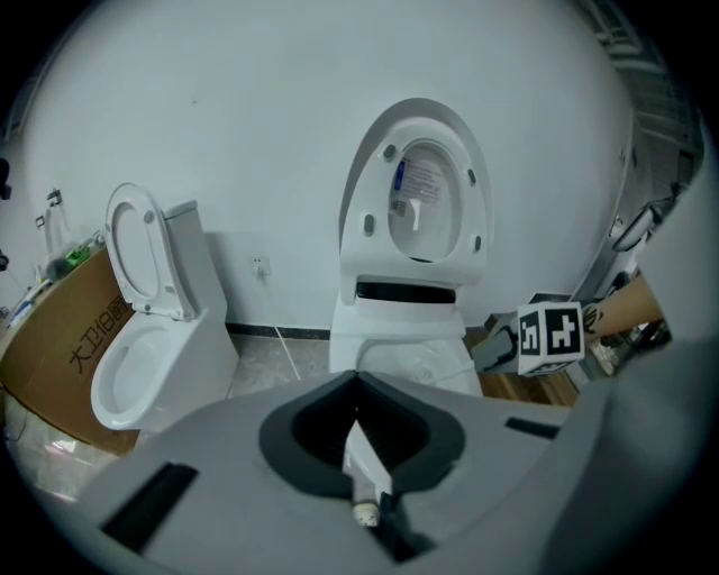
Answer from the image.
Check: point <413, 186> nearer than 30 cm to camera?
No
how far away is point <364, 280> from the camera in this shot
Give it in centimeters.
Roughly 43 cm.
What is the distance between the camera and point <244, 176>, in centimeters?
The camera is 41 cm from point <244, 176>.
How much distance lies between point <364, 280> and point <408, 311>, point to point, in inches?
Somewhere around 6 in.
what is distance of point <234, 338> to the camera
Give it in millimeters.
About 783 mm.
